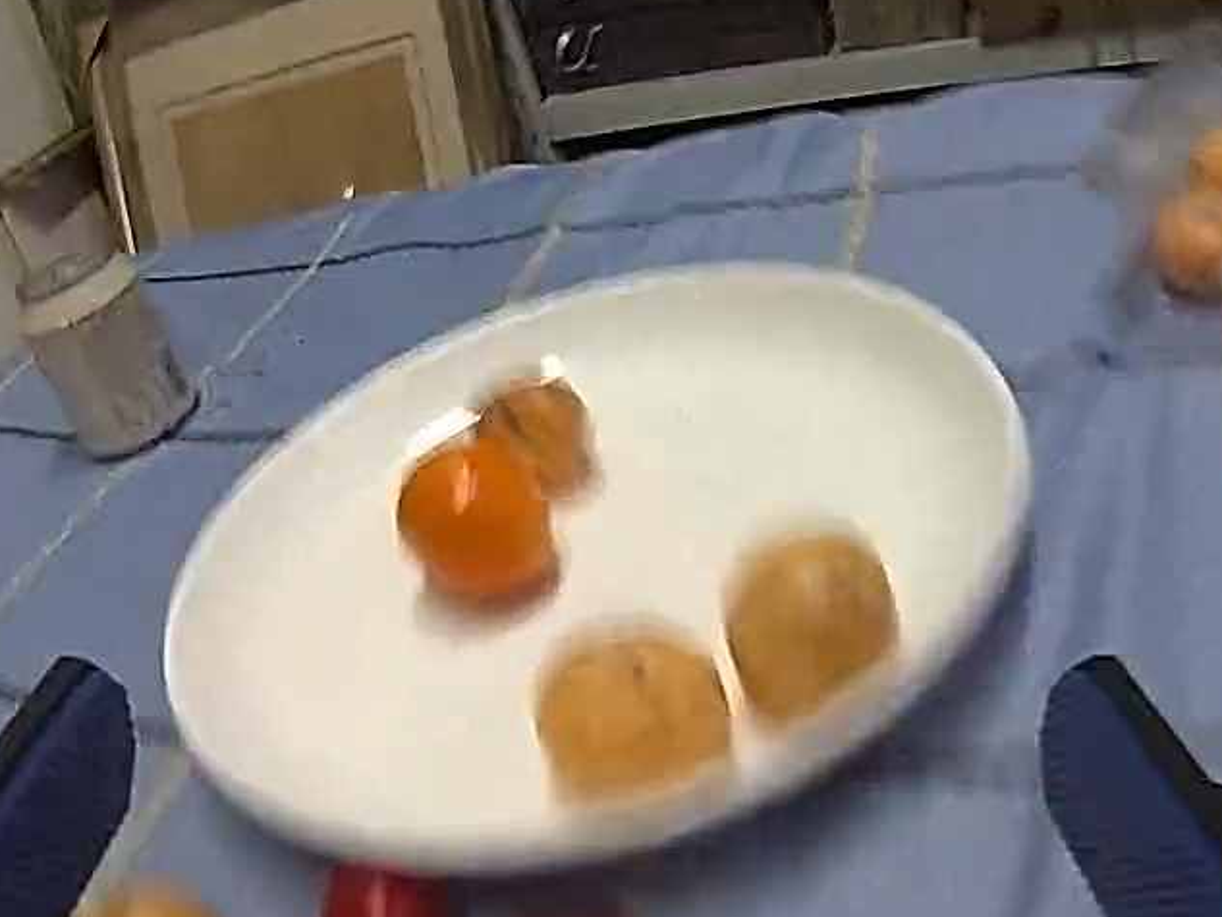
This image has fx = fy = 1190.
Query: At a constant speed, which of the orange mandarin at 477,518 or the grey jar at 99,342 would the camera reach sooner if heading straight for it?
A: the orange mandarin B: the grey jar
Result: A
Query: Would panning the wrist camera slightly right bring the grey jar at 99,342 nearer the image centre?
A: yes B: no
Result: B
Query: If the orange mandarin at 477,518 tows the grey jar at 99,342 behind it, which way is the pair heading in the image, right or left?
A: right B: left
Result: A
